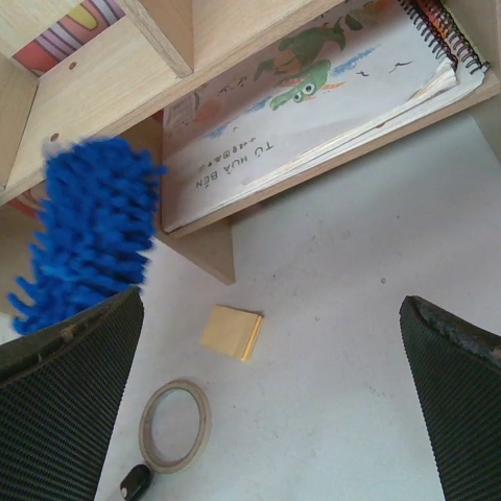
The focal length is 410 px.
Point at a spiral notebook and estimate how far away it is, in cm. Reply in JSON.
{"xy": [367, 68], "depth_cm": 34.6}
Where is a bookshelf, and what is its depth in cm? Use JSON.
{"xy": [147, 60], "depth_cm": 30.3}
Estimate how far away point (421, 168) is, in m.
0.446
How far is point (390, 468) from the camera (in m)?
0.337
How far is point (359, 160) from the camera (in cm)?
49.2
